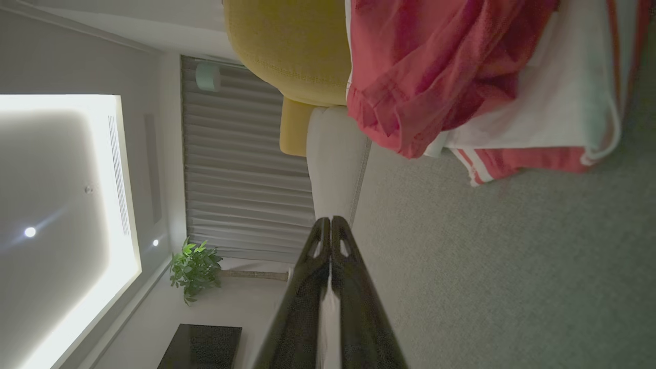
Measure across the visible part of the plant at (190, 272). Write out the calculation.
Real span: about 70.3 cm
Opposite edges: (175, 285), (216, 252)
Span in pixels = sqrt((216 - 175)^2 + (285 - 252)^2) = 53 px
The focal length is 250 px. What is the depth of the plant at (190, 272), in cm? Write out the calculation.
Distance = focal length * real span / span in pixels = 250 * 70.3 / 53 = 331.6 cm
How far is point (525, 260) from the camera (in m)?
0.132
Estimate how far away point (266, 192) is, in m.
4.037
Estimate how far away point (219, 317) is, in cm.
317.6
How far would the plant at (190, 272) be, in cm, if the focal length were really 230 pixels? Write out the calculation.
Distance = focal length * real span / span in pixels = 230 * 70.3 / 53 = 305.1 cm
